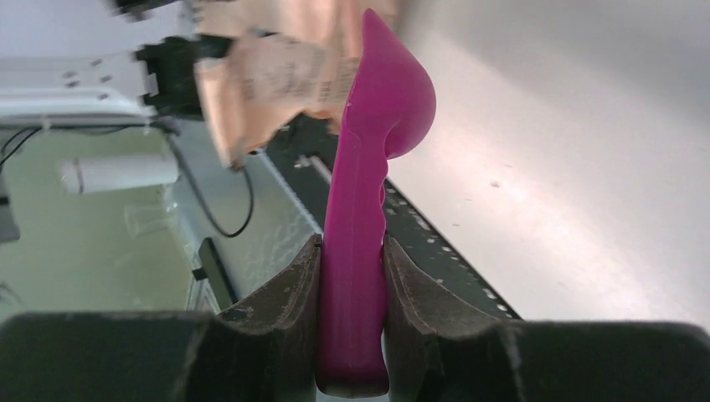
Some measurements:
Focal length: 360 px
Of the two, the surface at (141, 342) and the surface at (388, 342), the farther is the surface at (388, 342).
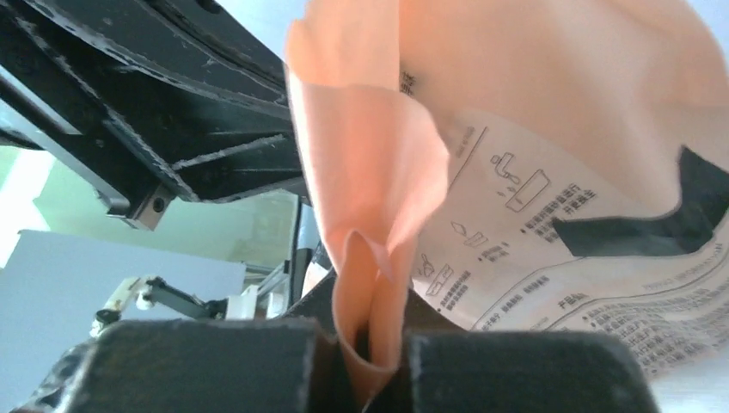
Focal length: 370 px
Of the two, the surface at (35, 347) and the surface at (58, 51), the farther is the surface at (35, 347).
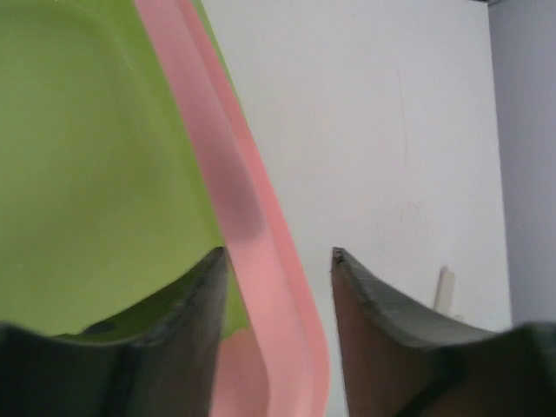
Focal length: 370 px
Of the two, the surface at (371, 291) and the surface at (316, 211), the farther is the surface at (316, 211).
